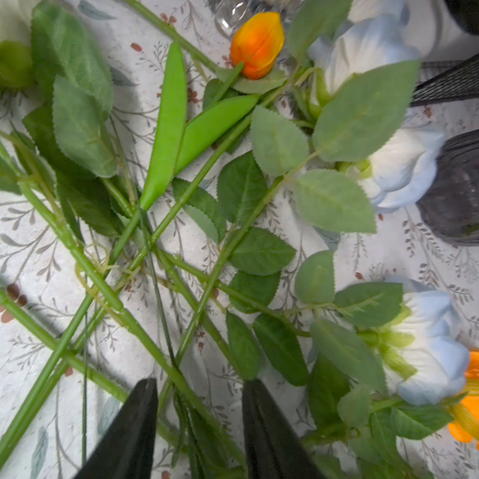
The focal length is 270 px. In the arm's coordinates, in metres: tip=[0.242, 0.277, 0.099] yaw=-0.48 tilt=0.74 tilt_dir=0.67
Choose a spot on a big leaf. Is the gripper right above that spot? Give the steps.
Big leaf: pixel (278, 341)
Going straight down, the gripper lands at: (164, 355)
Offset right in the image ≈ 0.080 m
Offset up in the image ≈ 0.004 m
Image right, in the arm's axes = (cos(yaw), sin(yaw)) = (cos(-0.48), sin(-0.48)) = (0.887, -0.462)
Image up, in the arm's axes = (-sin(yaw), cos(yaw)) = (0.462, 0.887)
Move = offset right × image right + offset up × image up = 0.080 × (0.887, -0.462) + 0.004 × (0.462, 0.887) = (0.073, -0.033) m
Goal = tip + move = (0.242, 0.277) + (0.073, -0.033) = (0.315, 0.244) m
Distance to move = √(0.073² + (-0.033)²) = 0.080 m
Lined up (within 0.02 m)? 0.080 ≥ 0.02, so no
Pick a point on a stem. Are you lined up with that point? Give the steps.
Stem: pixel (200, 56)
Going straight down, the gripper lands at: (164, 355)
Offset right in the image ≈ 0.021 m
Offset up in the image ≈ 0.198 m
Image right, in the arm's axes = (cos(yaw), sin(yaw)) = (cos(-0.48), sin(-0.48)) = (0.887, -0.462)
Image up, in the arm's axes = (-sin(yaw), cos(yaw)) = (0.462, 0.887)
Move = offset right × image right + offset up × image up = 0.021 × (0.887, -0.462) + 0.198 × (0.462, 0.887) = (0.110, 0.166) m
Goal = tip + move = (0.242, 0.277) + (0.110, 0.166) = (0.352, 0.443) m
Distance to move = √(0.110² + 0.166²) = 0.199 m
Lined up (within 0.02 m)? 0.199 ≥ 0.02, so no
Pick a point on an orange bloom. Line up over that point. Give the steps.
Orange bloom: pixel (259, 39)
Going straight down, the gripper lands at: (164, 355)
Offset right in the image ≈ 0.054 m
Offset up in the image ≈ 0.195 m
Image right, in the arm's axes = (cos(yaw), sin(yaw)) = (cos(-0.48), sin(-0.48)) = (0.887, -0.462)
Image up, in the arm's axes = (-sin(yaw), cos(yaw)) = (0.462, 0.887)
Move = offset right × image right + offset up × image up = 0.054 × (0.887, -0.462) + 0.195 × (0.462, 0.887) = (0.138, 0.148) m
Goal = tip + move = (0.242, 0.277) + (0.138, 0.148) = (0.380, 0.425) m
Distance to move = √(0.138² + 0.148²) = 0.202 m
Lined up to begin with (within 0.02 m)? 0.202 ≥ 0.02, so no
